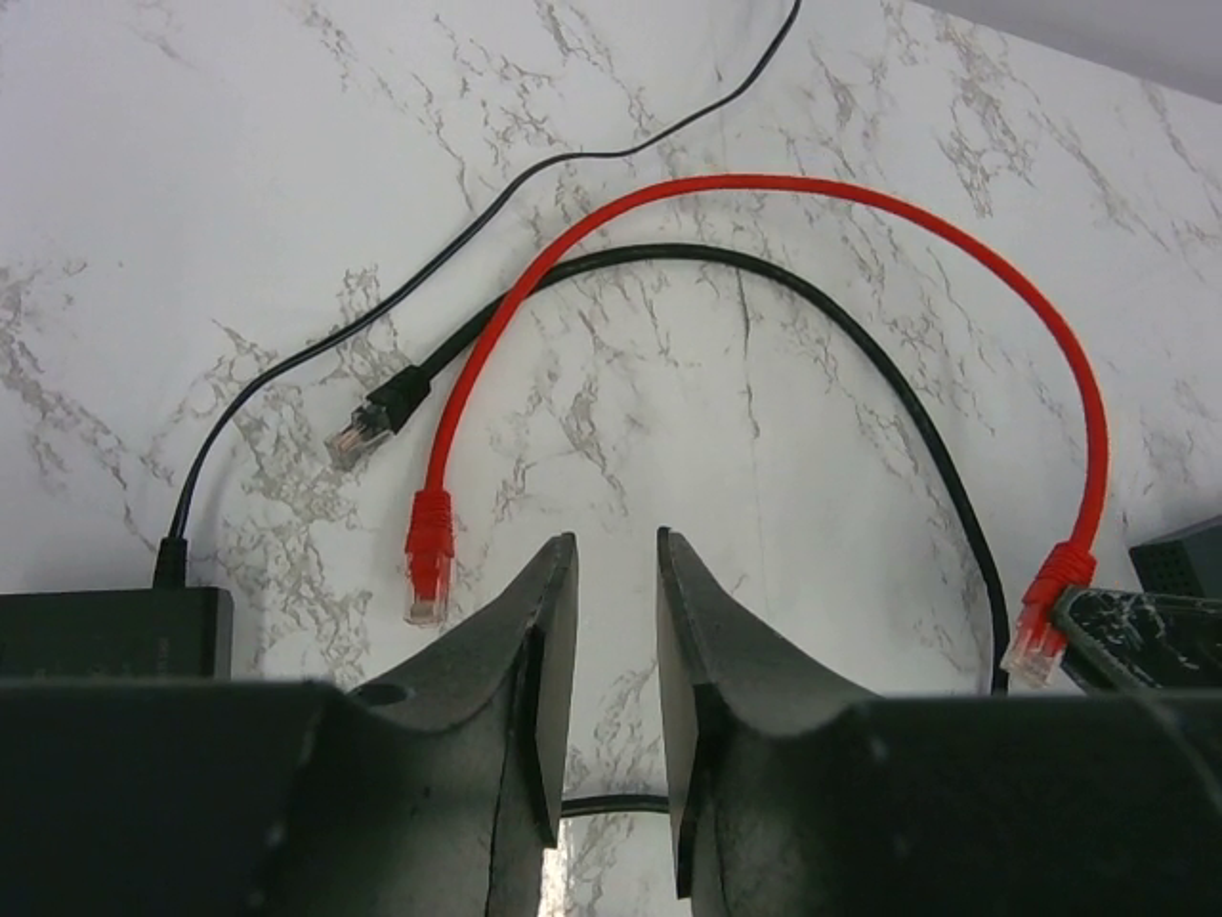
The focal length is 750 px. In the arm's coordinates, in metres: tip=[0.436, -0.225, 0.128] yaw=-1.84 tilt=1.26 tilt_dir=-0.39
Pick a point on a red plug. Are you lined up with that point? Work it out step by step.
Red plug: at (430, 533)
Where the gripper would land if lowered straight down: (500, 628)
Offset right in the picture ≈ -0.026 m
Offset up in the picture ≈ 0.027 m
Picture right, in the arm's axes = (cos(yaw), sin(yaw)) = (cos(-1.84), sin(-1.84)) = (-0.266, -0.964)
Picture up, in the arm's axes = (-sin(yaw), cos(yaw)) = (0.964, -0.266)
Move = offset right * picture right + offset up * picture up = -0.026 * (-0.266, -0.964) + 0.027 * (0.964, -0.266) = (0.033, 0.018) m
Goal = tip + move = (0.436, -0.225) + (0.033, 0.018) = (0.469, -0.207) m
Distance to move = sqrt(0.033^2 + 0.018^2) = 0.038 m
Lined up (within 0.02 m)? 0.038 >= 0.02, so no
